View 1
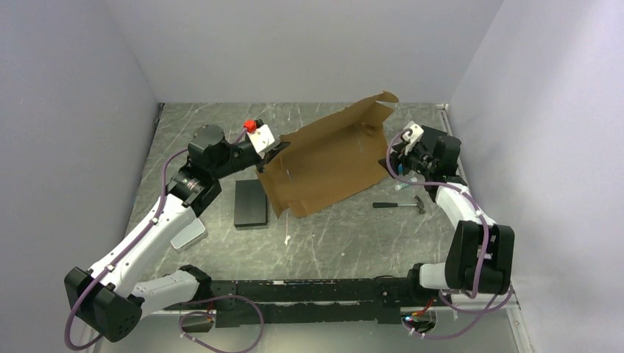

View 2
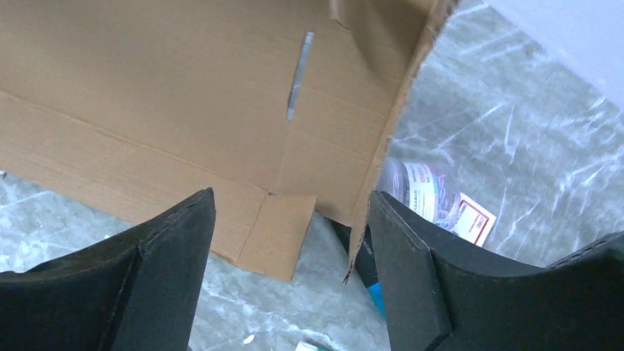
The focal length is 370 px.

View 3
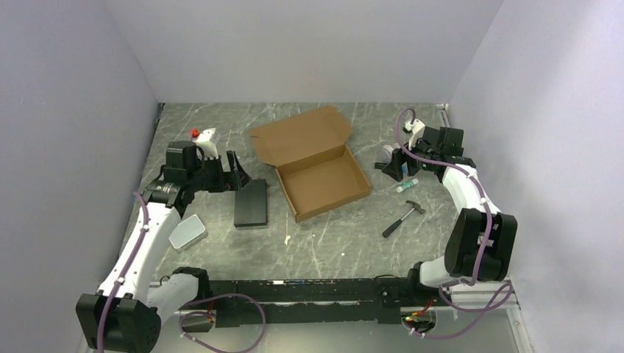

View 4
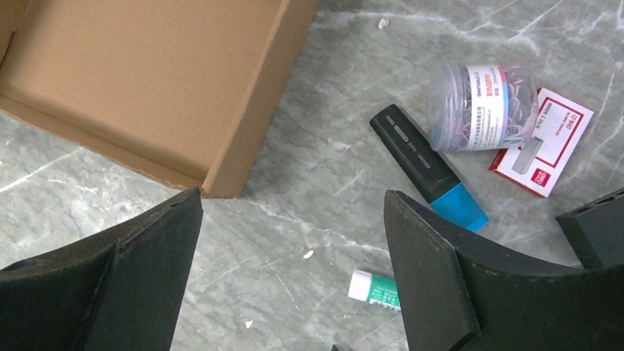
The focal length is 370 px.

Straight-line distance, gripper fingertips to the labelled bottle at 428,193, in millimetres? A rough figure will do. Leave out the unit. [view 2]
149

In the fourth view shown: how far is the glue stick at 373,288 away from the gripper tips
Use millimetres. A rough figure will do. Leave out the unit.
132

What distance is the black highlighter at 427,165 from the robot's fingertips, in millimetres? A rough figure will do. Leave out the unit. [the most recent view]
142

